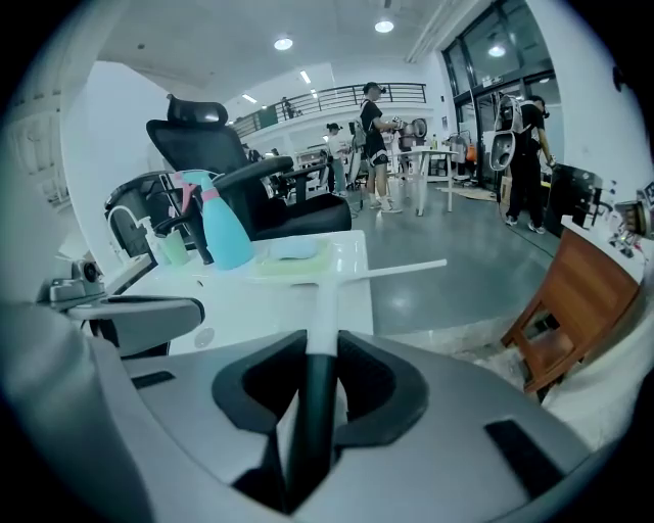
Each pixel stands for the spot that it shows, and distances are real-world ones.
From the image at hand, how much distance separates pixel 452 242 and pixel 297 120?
5593mm

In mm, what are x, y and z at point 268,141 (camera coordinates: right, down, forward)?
(-1993, -4054, 4456)

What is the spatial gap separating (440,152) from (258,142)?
571.4 cm

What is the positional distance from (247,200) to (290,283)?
0.821ft

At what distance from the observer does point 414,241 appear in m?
1.199

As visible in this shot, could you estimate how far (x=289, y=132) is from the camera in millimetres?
4249

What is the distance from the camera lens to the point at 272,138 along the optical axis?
438.8cm

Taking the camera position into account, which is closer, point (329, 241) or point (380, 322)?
point (329, 241)

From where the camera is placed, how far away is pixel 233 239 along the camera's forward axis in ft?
0.838

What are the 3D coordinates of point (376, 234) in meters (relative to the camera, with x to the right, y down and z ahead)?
(0.489, -0.223, 1.427)

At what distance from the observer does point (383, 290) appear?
83.8 cm

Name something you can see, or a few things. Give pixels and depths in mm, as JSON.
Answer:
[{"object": "green soap dish", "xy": [291, 265], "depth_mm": 236}]

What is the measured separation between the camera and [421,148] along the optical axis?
50.24 inches

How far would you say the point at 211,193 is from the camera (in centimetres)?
22.3

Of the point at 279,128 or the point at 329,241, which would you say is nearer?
the point at 329,241

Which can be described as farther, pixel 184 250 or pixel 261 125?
pixel 261 125

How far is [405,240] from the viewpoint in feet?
4.058

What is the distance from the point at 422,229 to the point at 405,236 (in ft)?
0.855
